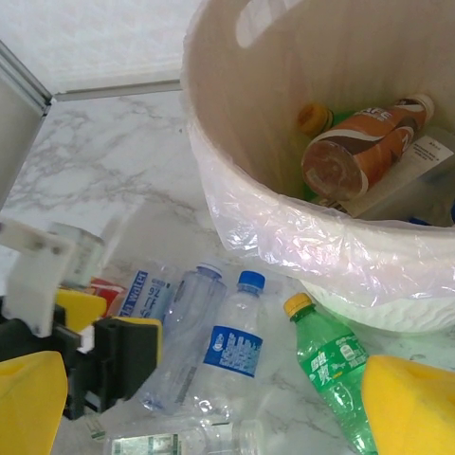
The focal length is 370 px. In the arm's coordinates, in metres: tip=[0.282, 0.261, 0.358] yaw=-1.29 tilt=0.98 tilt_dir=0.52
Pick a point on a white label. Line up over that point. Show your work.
White label: pixel (426, 154)
Spot straight below the gripper: (328, 422)
Error right in the picture ≈ 0.126 m
Error up in the picture ≈ 0.213 m
Picture right, in the arm's axes = (cos(yaw), sin(yaw)) = (cos(-1.29), sin(-1.29)) = (0.277, -0.961)
Picture up, in the arm's axes = (-sin(yaw), cos(yaw)) = (0.961, 0.277)
Move = error right · picture right + error up · picture up = 0.126 · (0.277, -0.961) + 0.213 · (0.961, 0.277) = (0.240, -0.062) m
Target = tip + move = (0.282, 0.261) + (0.240, -0.062) = (0.522, 0.199) m
Length of the move = √(0.240² + (-0.062)²) = 0.248 m
Already lined up (within 0.02 m)? 0.248 ≥ 0.02, so no
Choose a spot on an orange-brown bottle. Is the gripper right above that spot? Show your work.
Orange-brown bottle: pixel (350, 156)
Spot straight below the gripper: (328, 422)
Error right in the picture ≈ 0.055 m
Error up in the picture ≈ 0.173 m
Picture right, in the arm's axes = (cos(yaw), sin(yaw)) = (cos(-1.29), sin(-1.29)) = (0.277, -0.961)
Picture up, in the arm's axes = (-sin(yaw), cos(yaw)) = (0.961, 0.277)
Move = error right · picture right + error up · picture up = 0.055 · (0.277, -0.961) + 0.173 · (0.961, 0.277) = (0.181, -0.005) m
Target = tip + move = (0.282, 0.261) + (0.181, -0.005) = (0.463, 0.256) m
Length of the move = √(0.181² + (-0.005)²) = 0.181 m
Lined up (within 0.02 m)? 0.181 ≥ 0.02, so no
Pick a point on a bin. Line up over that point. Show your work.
Bin: pixel (263, 57)
Spot straight below the gripper: (328, 422)
Error right in the picture ≈ 0.005 m, ignoring height (the point only appears left of the landing spot because of the viewpoint)
Error up in the picture ≈ 0.249 m
Picture right, in the arm's axes = (cos(yaw), sin(yaw)) = (cos(-1.29), sin(-1.29)) = (0.277, -0.961)
Picture up, in the arm's axes = (-sin(yaw), cos(yaw)) = (0.961, 0.277)
Move = error right · picture right + error up · picture up = 0.005 · (0.277, -0.961) + 0.249 · (0.961, 0.277) = (0.241, 0.064) m
Target = tip + move = (0.282, 0.261) + (0.241, 0.064) = (0.523, 0.325) m
Length of the move = √(0.241² + 0.064²) = 0.249 m
Already lined up (within 0.02 m)? 0.249 ≥ 0.02, so no
